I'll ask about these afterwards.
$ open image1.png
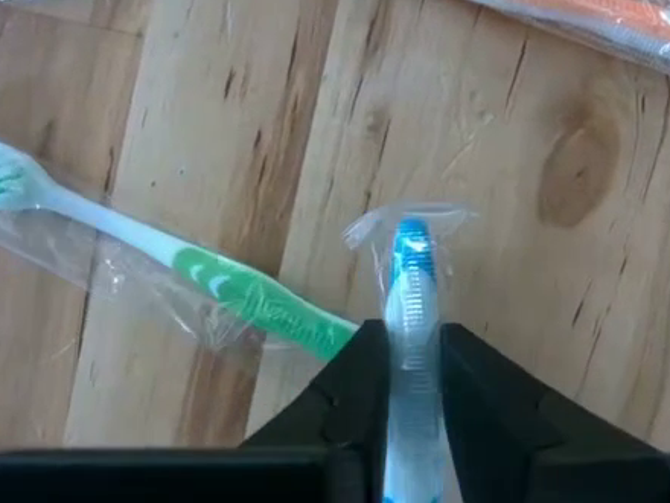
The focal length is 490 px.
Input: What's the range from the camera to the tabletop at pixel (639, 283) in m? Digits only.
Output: 0.114
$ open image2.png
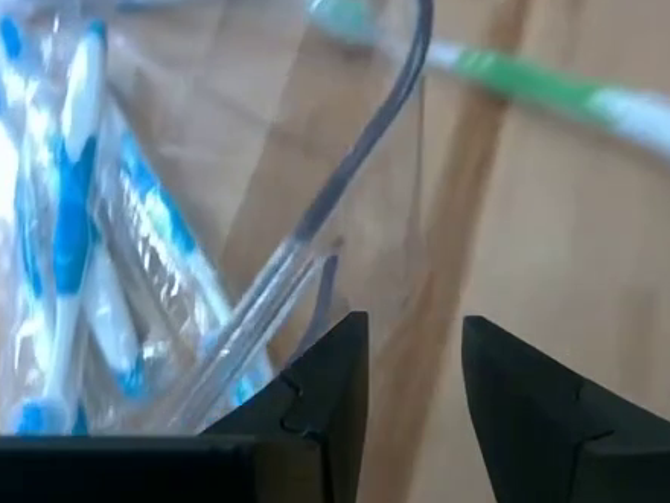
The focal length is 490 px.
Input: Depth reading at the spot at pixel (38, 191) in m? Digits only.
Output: 0.197
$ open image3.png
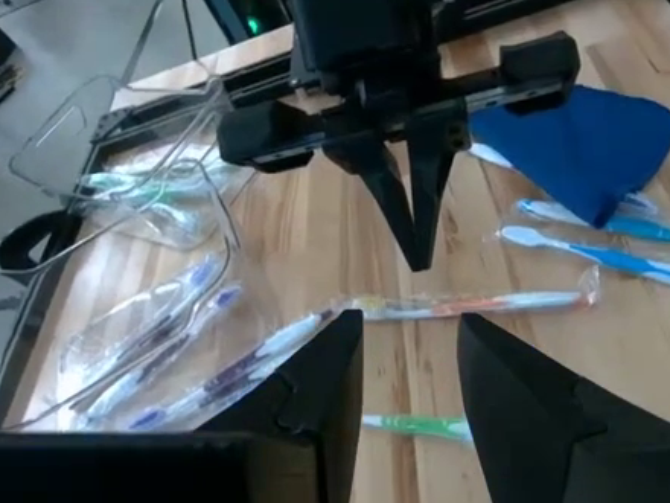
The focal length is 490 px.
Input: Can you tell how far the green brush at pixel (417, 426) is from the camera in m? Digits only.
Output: 0.338
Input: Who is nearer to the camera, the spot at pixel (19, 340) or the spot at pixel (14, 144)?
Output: spot at pixel (19, 340)
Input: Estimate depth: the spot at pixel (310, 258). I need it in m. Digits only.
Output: 0.475
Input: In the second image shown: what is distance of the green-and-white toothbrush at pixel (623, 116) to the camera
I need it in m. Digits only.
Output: 0.156
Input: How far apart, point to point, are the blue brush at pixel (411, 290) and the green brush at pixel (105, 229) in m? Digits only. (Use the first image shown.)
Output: 0.071
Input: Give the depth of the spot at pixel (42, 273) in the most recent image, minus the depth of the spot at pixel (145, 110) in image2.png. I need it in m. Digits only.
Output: 0.385
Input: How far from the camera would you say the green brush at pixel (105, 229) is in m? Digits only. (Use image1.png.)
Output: 0.116
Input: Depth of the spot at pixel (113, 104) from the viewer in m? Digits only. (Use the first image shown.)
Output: 0.117
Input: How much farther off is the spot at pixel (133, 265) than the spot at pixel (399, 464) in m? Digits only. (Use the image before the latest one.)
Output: 0.037
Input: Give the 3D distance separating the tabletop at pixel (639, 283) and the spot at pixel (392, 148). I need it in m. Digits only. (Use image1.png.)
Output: 0.068
